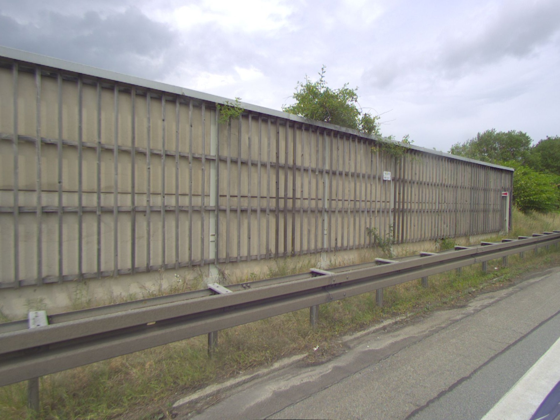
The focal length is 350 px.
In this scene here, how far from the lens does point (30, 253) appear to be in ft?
13.3

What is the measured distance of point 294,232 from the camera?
6445 mm

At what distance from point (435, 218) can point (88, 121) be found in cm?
909

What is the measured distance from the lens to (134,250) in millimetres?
4661

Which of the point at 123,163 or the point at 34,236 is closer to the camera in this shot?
the point at 34,236

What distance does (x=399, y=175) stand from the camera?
8.72 meters

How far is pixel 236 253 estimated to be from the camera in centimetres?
580

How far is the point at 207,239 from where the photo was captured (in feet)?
17.9

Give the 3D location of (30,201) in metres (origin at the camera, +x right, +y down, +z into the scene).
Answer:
(-2.83, -0.09, 4.07)

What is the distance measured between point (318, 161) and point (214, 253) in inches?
107

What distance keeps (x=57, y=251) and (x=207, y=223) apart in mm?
1959

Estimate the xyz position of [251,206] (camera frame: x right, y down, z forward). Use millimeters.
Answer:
(-465, -60, 5857)

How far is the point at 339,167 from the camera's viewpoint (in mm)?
7316

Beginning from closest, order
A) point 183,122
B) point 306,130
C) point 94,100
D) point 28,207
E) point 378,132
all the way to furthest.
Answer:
point 28,207, point 94,100, point 183,122, point 306,130, point 378,132

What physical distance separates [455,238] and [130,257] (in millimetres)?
9363

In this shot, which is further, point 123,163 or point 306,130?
point 306,130

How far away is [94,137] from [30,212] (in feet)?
3.61

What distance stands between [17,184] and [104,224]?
98 centimetres

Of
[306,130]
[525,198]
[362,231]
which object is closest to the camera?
[306,130]

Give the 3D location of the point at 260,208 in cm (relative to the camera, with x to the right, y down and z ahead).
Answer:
(-33, -2, 604)

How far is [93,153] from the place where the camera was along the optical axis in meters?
4.47

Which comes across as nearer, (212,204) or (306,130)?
(212,204)

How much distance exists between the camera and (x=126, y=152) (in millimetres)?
4699
